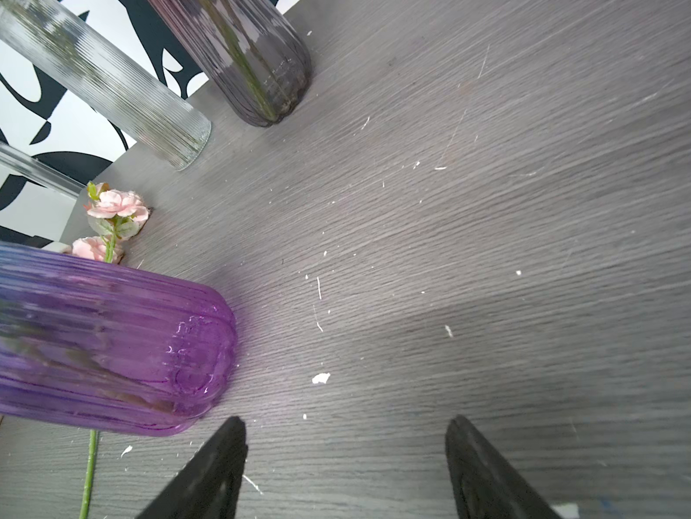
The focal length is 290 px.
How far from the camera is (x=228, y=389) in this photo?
21.4 cm

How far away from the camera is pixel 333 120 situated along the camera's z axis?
0.855ft

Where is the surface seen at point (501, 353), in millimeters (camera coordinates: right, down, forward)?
(69, 39, 127)

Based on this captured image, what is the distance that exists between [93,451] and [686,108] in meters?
0.472

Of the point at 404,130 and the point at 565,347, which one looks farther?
the point at 404,130

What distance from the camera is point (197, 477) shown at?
6.8cm

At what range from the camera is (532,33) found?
0.178m

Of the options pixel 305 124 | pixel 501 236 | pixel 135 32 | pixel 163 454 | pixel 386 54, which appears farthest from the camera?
pixel 135 32

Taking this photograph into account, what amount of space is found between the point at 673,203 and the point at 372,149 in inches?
6.44

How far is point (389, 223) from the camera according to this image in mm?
186

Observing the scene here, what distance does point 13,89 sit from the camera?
56.9 centimetres

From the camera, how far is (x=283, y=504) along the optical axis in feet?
0.519

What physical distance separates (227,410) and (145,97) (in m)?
0.356

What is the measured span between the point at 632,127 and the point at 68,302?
0.296 m

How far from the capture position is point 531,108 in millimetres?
161

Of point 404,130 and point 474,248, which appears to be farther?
point 404,130

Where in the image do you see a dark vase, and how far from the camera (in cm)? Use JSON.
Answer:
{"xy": [255, 65], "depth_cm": 26.7}

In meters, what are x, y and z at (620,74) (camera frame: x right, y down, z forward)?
(0.136, -0.086, 0.141)
